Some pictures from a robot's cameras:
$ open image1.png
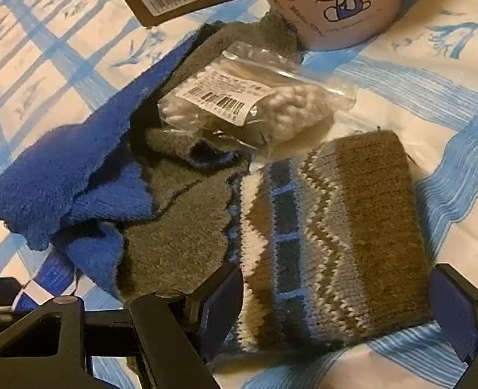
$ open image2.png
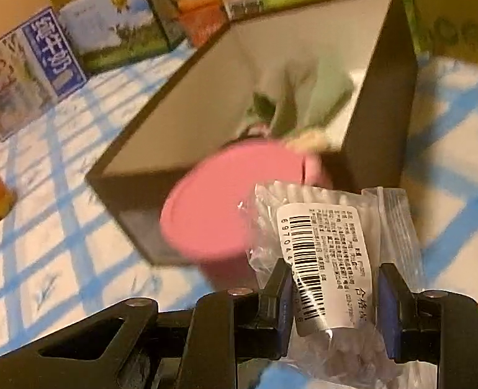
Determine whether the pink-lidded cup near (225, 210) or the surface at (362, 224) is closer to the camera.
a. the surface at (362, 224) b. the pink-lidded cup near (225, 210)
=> a
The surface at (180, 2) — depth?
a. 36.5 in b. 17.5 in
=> a
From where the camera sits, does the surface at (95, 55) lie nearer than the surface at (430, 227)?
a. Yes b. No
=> b
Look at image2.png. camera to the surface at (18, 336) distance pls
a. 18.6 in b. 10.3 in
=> a
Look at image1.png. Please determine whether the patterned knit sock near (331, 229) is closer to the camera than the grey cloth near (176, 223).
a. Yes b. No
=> a
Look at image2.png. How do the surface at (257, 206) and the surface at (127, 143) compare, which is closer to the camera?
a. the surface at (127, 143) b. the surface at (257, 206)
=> b
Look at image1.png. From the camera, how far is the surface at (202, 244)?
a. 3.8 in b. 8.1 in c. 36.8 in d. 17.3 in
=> b
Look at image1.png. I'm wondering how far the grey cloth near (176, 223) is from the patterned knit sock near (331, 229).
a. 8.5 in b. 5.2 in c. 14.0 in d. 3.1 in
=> d
